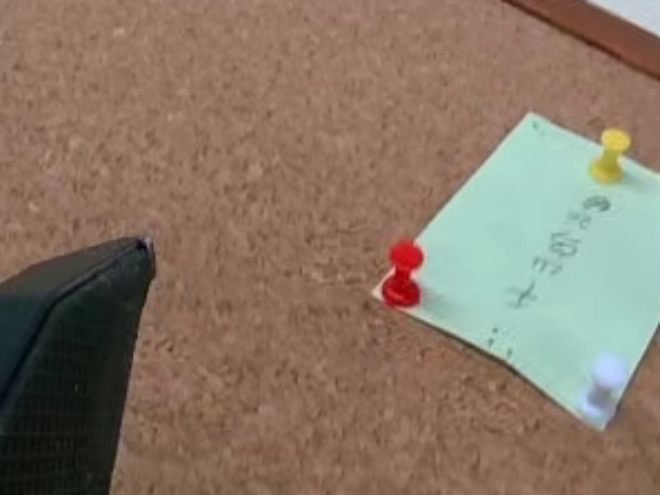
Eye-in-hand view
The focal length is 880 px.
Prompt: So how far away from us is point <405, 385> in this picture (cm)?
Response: 15.9 cm

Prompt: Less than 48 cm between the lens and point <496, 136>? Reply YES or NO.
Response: YES

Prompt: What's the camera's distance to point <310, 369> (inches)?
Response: 6.3 in

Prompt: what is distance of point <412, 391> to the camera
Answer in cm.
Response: 15.8 cm

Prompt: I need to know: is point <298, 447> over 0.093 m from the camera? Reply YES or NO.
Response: YES

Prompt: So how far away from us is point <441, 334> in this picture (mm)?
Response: 167 mm

